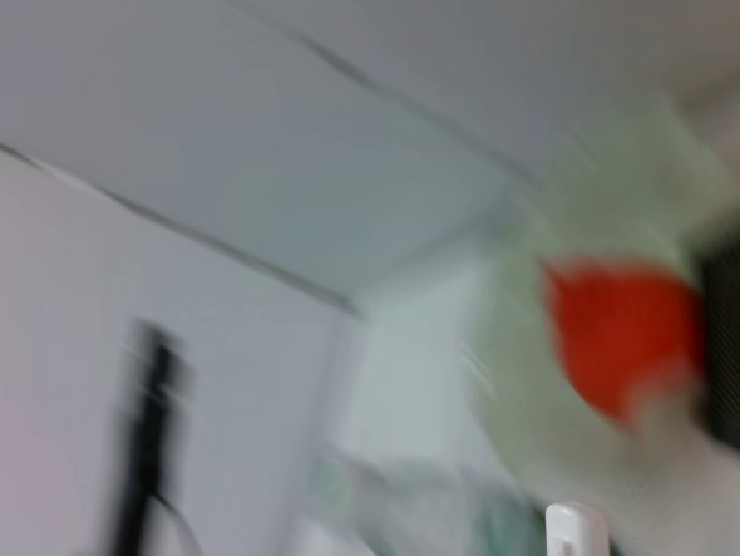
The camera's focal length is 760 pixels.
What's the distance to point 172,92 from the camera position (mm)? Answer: 624 millimeters
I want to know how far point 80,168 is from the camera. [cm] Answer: 78.0 centimeters
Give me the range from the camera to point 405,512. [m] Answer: 0.594 meters
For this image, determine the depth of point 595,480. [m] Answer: 0.418 meters
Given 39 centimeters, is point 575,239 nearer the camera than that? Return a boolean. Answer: False
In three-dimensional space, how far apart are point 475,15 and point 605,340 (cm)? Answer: 21.6 centimeters
